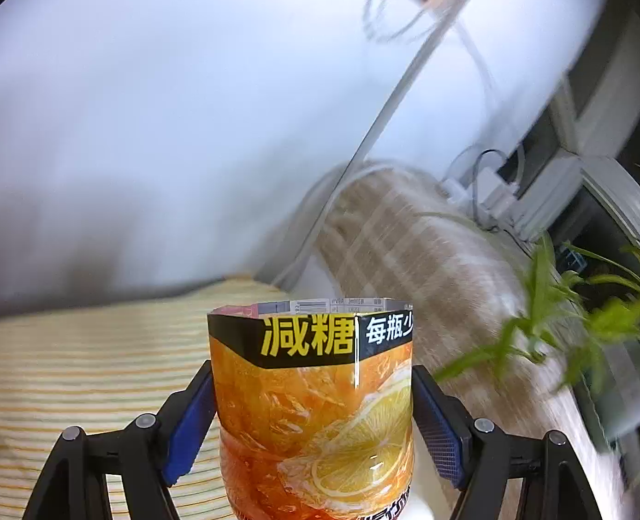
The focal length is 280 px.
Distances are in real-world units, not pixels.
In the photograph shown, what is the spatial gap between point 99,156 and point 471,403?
40.4 cm

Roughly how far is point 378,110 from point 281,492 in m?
0.341

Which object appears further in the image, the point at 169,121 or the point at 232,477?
the point at 169,121

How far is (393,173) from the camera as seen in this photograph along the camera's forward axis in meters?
0.306

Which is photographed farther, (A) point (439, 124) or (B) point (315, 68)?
(A) point (439, 124)

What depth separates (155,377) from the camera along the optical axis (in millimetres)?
215

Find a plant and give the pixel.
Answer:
(610, 319)

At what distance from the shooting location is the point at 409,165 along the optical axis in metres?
0.352

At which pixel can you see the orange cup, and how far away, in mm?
(317, 425), 65 mm

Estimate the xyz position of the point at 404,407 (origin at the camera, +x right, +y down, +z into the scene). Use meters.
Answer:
(0.027, 0.046, 0.079)

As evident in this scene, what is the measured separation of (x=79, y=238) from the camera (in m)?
0.233

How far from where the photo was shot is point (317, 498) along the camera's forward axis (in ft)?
0.194

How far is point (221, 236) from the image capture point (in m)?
0.339

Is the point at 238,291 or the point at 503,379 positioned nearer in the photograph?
the point at 503,379

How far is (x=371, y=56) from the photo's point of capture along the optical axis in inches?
9.23

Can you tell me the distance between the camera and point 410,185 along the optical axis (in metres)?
0.297

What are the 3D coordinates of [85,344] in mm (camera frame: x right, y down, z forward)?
(-226, 75, 194)

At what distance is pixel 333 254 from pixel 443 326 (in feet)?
0.562

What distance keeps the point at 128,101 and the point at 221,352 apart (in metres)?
0.233
